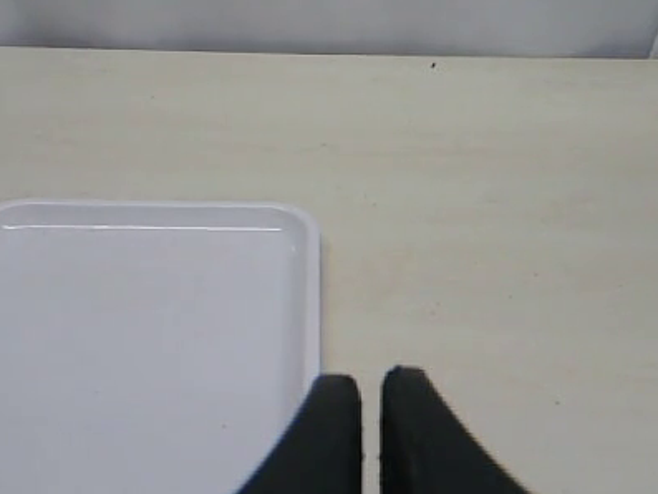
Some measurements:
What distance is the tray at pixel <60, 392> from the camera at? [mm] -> ~370 mm
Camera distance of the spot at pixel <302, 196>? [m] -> ~0.511 m
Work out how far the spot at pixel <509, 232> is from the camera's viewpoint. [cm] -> ~48.0 cm
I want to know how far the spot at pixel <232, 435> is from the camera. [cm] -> ~35.1 cm
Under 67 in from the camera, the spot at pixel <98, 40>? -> yes
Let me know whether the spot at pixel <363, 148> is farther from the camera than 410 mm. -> yes
